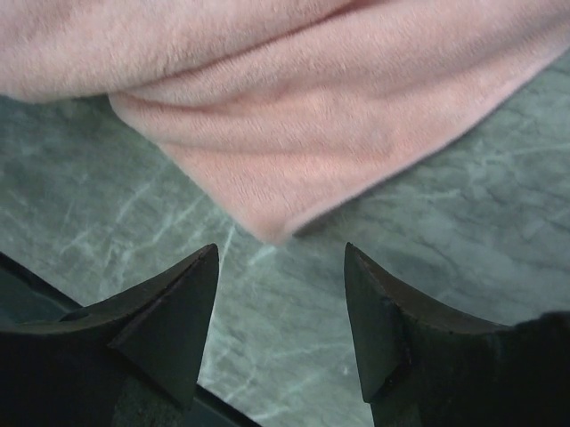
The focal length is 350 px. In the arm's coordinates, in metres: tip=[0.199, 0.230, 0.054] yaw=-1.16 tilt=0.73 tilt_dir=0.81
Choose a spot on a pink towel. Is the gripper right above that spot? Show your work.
Pink towel: at (289, 104)
Spot straight below the gripper: (310, 229)
Error right in the picture ≈ -0.005 m
Error up in the picture ≈ 0.064 m
Picture right, in the arm's axes = (cos(yaw), sin(yaw)) = (cos(-1.16), sin(-1.16)) = (0.399, -0.917)
Picture up, in the arm's axes = (-sin(yaw), cos(yaw)) = (0.917, 0.399)
Move = error right × picture right + error up × picture up = -0.005 × (0.399, -0.917) + 0.064 × (0.917, 0.399) = (0.057, 0.030) m
New position = tip + move = (0.199, 0.230) + (0.057, 0.030) = (0.256, 0.260) m
Distance to move = √(0.057² + 0.030²) = 0.064 m
Lined up (within 0.02 m)? 0.064 ≥ 0.02, so no
